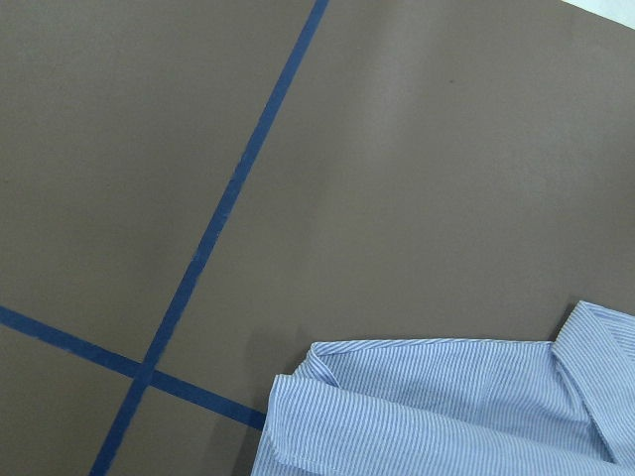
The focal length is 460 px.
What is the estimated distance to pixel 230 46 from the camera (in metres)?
0.353

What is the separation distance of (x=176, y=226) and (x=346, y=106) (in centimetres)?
15.3

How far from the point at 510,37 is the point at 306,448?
0.348 m

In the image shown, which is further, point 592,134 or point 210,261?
point 592,134

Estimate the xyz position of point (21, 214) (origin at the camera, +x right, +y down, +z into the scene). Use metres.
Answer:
(-0.198, -0.017, 0.307)

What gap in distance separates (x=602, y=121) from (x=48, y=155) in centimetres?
41.6

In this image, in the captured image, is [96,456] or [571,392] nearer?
[96,456]

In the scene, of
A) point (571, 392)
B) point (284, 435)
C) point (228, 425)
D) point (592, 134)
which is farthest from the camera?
point (592, 134)

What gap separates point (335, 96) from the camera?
0.350 metres

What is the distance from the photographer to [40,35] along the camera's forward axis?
34.2 cm

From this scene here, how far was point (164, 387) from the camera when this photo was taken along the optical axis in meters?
0.288

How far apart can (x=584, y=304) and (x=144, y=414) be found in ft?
0.992

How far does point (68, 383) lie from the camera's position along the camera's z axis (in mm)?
284

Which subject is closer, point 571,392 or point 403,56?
point 571,392

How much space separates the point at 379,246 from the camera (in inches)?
12.69

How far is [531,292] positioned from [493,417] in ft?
0.295

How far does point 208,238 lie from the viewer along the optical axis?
1.029ft

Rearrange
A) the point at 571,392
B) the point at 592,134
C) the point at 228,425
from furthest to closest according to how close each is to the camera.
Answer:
the point at 592,134 > the point at 571,392 > the point at 228,425

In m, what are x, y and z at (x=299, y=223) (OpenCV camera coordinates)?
(-0.013, -0.012, 0.322)

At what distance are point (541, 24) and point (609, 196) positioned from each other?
155 mm

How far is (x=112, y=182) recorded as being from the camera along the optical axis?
0.318 m

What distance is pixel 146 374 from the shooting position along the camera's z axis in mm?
289

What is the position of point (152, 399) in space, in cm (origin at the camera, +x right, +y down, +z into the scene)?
(-10.3, 9.8, 28.6)
